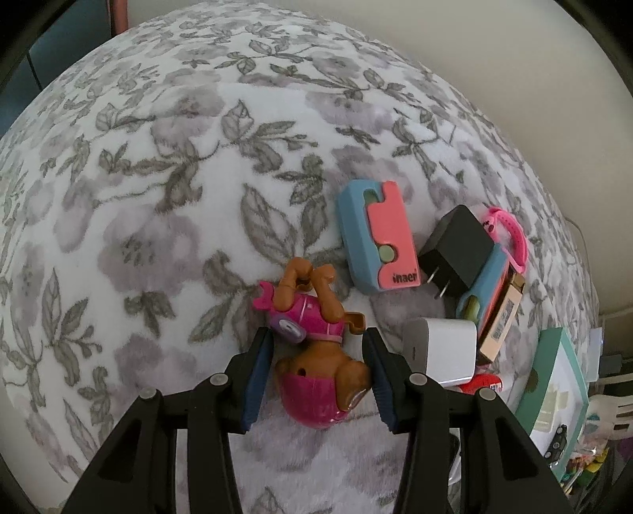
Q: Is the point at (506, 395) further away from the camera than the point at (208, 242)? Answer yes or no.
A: Yes
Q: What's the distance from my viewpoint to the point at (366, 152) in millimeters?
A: Approximately 176 mm
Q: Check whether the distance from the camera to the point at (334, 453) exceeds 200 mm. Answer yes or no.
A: No
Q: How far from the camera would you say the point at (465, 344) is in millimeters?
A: Approximately 122 mm
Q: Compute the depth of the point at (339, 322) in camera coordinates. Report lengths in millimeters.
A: Approximately 111 mm
